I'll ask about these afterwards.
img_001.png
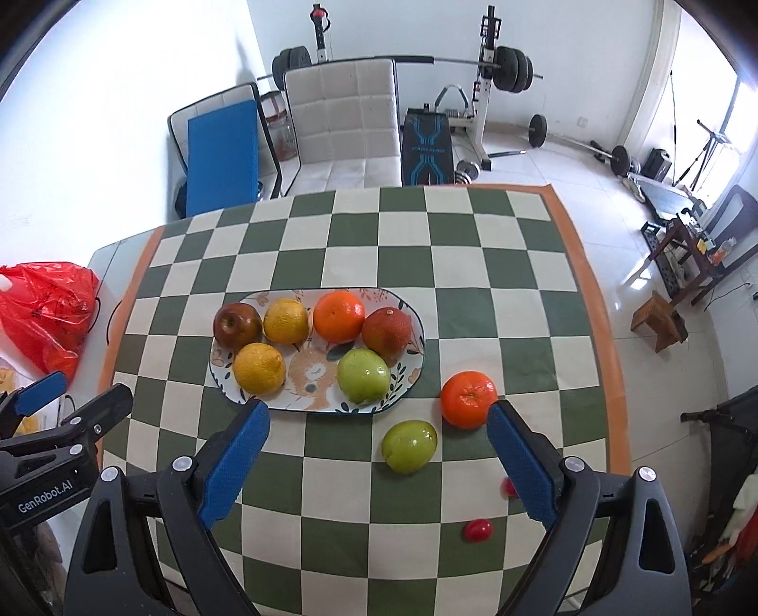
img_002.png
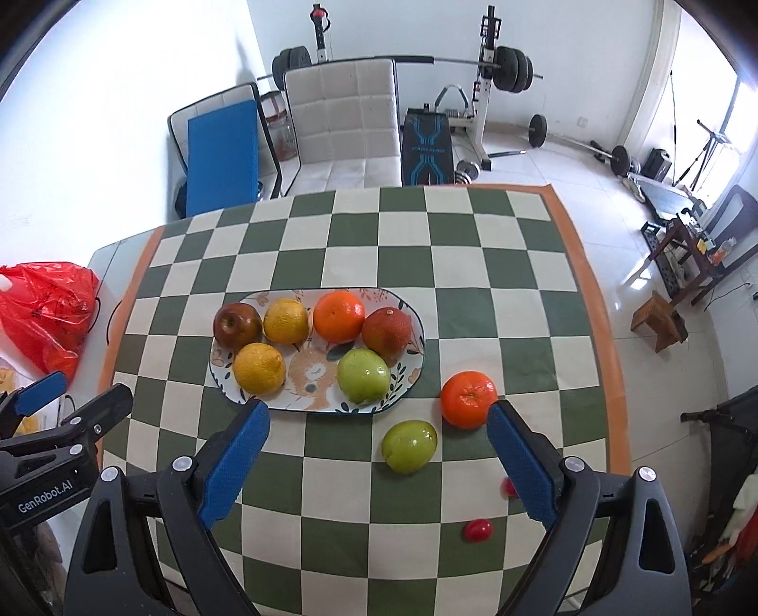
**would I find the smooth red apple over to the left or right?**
left

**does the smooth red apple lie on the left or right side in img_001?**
left

